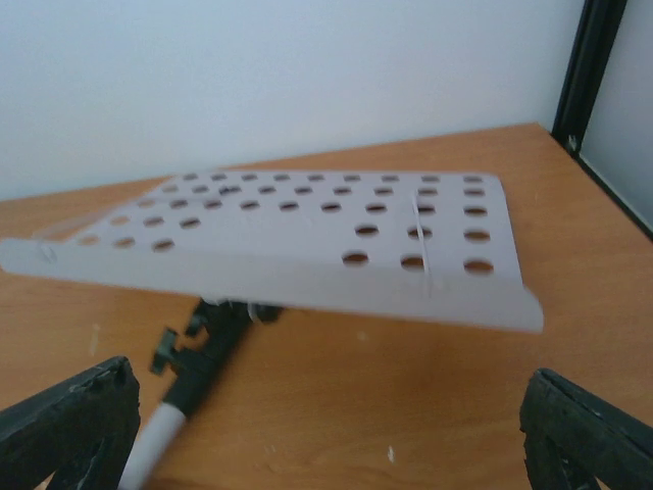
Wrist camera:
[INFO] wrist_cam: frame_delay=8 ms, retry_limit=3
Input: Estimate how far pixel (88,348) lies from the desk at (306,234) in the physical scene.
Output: roughly 21.4 centimeters
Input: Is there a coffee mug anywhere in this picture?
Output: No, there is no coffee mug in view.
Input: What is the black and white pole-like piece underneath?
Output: The white panel with holes
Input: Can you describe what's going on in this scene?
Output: A white panel full of oval-looking holes is held up above a brown wood-look surface, with a black and white pole-like part below it. A pale wall is behind, with a dark vertical strip at the right. Two dark gripper fingers poke in from the lower corners.
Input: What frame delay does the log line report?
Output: The log line reports a frame delay of 8 ms.
